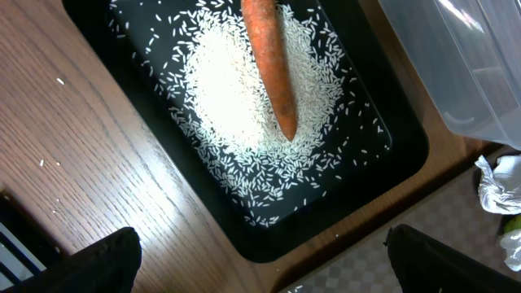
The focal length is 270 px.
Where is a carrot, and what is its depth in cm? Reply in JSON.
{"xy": [264, 27], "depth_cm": 20.7}
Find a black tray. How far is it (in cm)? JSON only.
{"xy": [263, 243], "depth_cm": 25.1}
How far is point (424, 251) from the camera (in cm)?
7.6
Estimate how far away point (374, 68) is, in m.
0.225
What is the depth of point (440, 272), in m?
0.070
